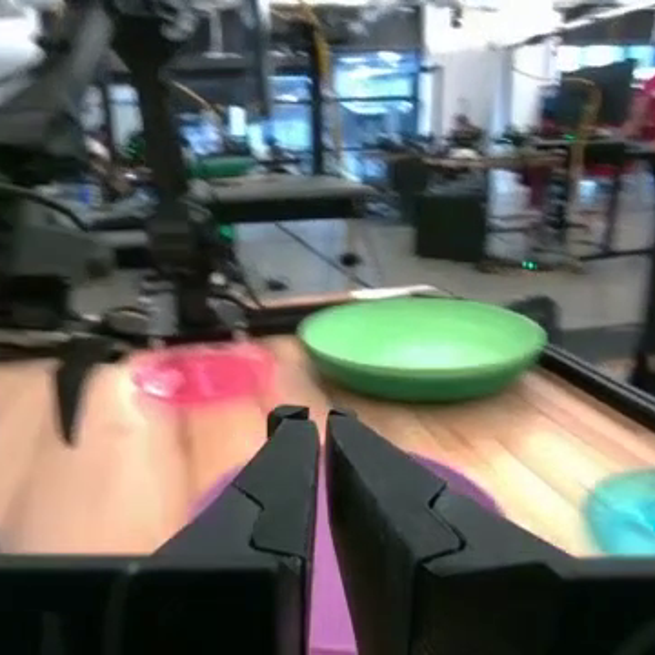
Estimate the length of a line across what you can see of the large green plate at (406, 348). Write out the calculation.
Physical size ≈ 22.5 cm
Edges: (306, 350), (541, 350)
Size in the image = 541 - 306 = 235 px
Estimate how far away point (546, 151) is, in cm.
447.2
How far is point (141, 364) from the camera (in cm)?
68.6
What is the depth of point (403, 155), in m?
5.406
